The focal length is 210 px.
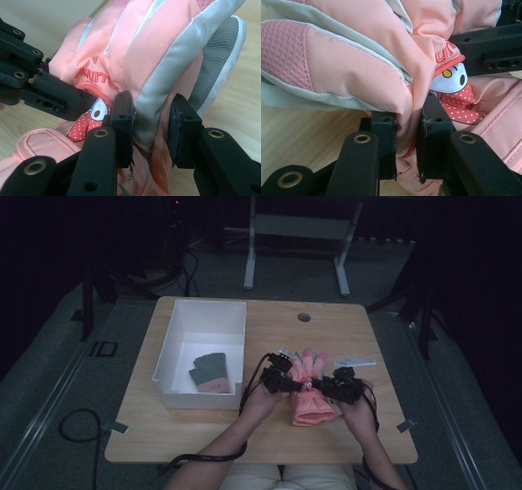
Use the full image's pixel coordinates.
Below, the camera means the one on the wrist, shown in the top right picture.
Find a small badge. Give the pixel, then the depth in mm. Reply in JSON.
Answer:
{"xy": [453, 79], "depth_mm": 89}

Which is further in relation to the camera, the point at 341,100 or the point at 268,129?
the point at 268,129

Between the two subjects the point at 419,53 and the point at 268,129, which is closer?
the point at 419,53

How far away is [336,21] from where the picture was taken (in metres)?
0.075

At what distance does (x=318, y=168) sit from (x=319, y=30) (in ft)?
0.371

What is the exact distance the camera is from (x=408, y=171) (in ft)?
0.341

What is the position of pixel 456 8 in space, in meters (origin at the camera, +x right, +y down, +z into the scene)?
(0.028, -0.038, 0.089)

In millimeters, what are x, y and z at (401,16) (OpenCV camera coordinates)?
(4, -32, 81)

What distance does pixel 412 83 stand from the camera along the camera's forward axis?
0.284 feet

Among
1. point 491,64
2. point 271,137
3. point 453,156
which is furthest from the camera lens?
point 271,137

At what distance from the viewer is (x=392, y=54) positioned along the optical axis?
0.082 metres

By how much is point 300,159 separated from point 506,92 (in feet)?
0.460

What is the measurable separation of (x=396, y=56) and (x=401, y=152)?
0.146 ft

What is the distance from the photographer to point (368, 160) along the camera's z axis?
0.060m

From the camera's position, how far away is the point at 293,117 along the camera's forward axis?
0.516 ft

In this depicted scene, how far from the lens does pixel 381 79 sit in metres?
0.079

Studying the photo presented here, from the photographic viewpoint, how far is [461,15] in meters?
0.090
